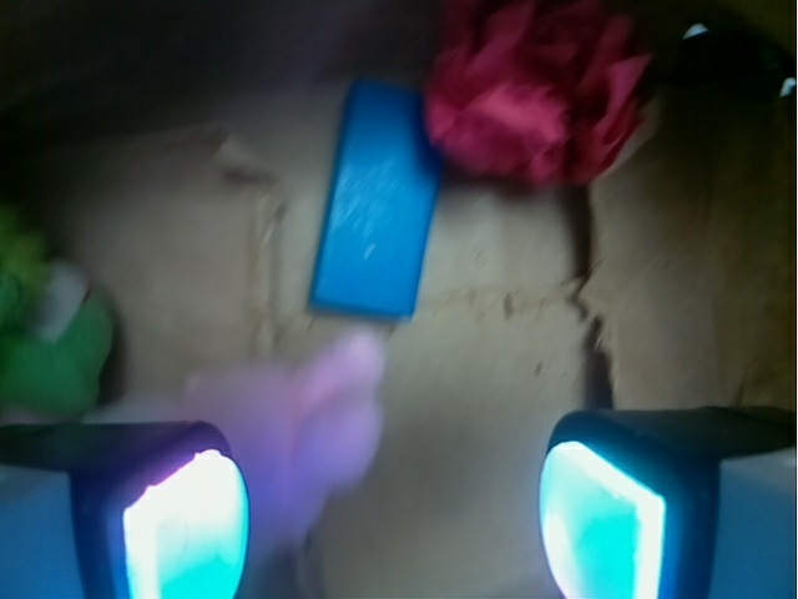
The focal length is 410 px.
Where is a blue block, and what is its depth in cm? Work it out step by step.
Position in the image: (375, 155)
Endpoints: (360, 314), (403, 88)
Size in the image = √((403 − 360)² + (314 − 88)²) = 230 px
True size ≈ 7.1 cm
Depth = focal length × true size ÷ size in the image = 410 × 7.1 ÷ 230 = 12.7 cm
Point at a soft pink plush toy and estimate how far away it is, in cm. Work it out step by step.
Position in the image: (301, 424)
Endpoints: (230, 369), (286, 548)
Size in the image = √((286 − 230)² + (548 − 369)²) = 188 px
True size ≈ 6.1 cm
Depth = focal length × true size ÷ size in the image = 410 × 6.1 ÷ 188 = 13.3 cm
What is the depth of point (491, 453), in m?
0.137
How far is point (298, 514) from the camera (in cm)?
13.0
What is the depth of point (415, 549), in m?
0.133
